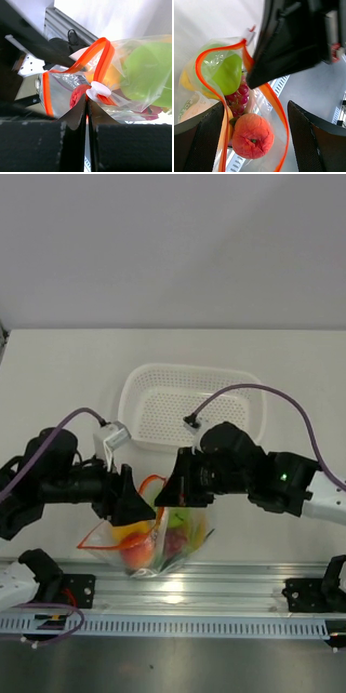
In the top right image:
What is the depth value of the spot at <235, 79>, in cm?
20.9
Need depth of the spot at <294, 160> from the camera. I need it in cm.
49.5
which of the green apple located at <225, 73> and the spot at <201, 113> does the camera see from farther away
green apple located at <225, 73>
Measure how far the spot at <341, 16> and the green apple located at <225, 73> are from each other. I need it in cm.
15.0
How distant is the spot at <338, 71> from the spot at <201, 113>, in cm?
79.9
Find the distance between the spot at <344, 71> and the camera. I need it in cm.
80.1
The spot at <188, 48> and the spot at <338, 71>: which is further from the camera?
spot at <338, 71>
